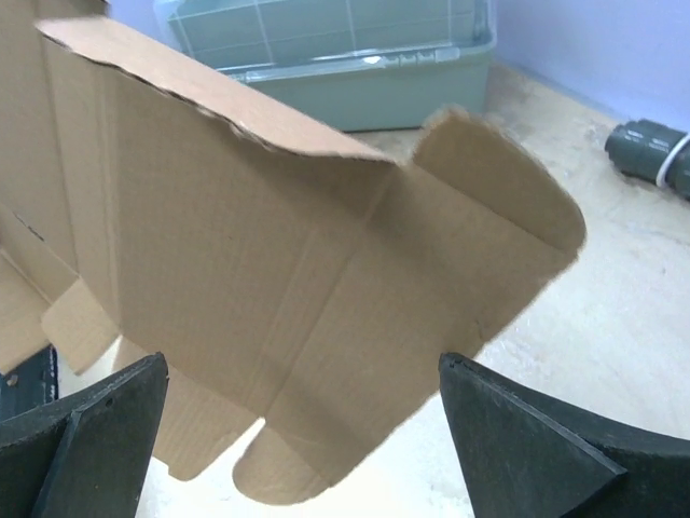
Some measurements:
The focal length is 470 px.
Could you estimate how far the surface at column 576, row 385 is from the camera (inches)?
I'd estimate 14.8 inches.
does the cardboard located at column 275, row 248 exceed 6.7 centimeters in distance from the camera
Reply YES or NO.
YES
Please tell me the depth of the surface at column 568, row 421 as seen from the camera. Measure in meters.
Close to 0.088 meters.
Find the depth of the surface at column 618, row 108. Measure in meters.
Roughly 0.599 meters.
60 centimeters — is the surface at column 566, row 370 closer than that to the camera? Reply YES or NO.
YES
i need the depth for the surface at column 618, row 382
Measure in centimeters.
Looks like 37.4 centimeters.
